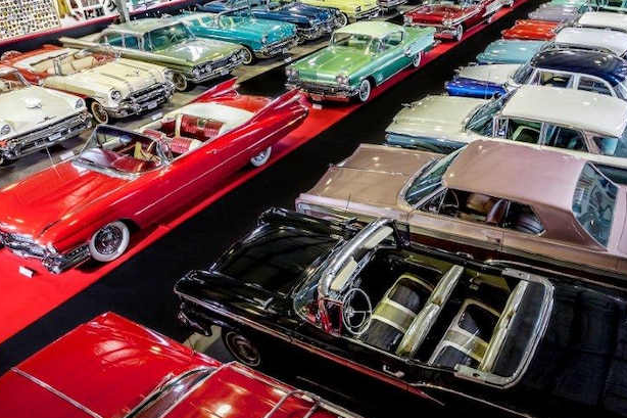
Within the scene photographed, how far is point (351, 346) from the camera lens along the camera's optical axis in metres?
3.41

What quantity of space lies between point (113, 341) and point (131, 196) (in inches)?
96.5

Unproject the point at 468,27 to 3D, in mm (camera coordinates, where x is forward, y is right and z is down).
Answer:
(14019, 4688, -5512)

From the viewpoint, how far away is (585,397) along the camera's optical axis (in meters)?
2.95

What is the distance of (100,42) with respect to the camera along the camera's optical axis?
11170mm

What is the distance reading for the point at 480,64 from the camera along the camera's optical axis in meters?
9.48

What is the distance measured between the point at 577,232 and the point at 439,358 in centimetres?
183

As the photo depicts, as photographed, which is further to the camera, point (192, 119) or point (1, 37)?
point (1, 37)

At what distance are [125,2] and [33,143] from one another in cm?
904

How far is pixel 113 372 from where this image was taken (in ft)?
11.2

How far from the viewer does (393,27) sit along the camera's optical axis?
1022 cm

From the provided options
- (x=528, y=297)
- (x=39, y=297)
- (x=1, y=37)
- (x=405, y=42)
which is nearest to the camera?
(x=528, y=297)

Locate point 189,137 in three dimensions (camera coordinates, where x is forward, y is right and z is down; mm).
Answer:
(7127, -1869, -1085)

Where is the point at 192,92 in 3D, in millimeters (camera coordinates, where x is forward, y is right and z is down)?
(11206, -2884, -2786)

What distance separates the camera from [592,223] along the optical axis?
4235 millimetres

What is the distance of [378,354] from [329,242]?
136 cm

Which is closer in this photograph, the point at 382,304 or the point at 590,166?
the point at 382,304

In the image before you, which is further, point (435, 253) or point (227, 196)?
point (227, 196)

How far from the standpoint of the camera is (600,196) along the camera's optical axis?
4522 millimetres

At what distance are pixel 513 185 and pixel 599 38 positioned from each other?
235 inches

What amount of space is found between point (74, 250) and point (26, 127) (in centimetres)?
372

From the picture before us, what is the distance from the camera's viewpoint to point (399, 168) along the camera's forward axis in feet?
18.8

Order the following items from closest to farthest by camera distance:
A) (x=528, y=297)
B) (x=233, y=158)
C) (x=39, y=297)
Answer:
(x=528, y=297) → (x=39, y=297) → (x=233, y=158)
